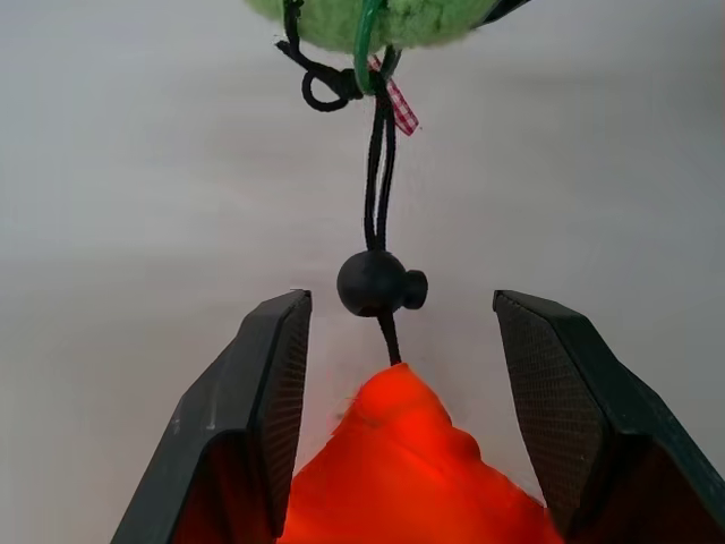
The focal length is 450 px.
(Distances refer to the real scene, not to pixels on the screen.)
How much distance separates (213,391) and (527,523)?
6.0cm

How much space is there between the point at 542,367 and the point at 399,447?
3.2 cm

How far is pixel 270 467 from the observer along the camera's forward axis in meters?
0.065

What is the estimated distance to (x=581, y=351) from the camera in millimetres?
70

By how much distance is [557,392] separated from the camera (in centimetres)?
7.3

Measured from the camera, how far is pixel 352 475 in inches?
3.47

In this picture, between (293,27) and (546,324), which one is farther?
(293,27)

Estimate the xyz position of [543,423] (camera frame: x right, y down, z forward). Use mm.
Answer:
(33, 27, 80)

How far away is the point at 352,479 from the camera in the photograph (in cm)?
8.8

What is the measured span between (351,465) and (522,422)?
0.036 m

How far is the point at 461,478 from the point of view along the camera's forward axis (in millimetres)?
84

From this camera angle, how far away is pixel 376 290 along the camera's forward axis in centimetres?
10.8

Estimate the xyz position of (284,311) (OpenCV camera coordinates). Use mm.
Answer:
(-15, 7, 88)

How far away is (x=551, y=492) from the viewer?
77mm

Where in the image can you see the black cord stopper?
[378,285]

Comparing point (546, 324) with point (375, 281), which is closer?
point (546, 324)
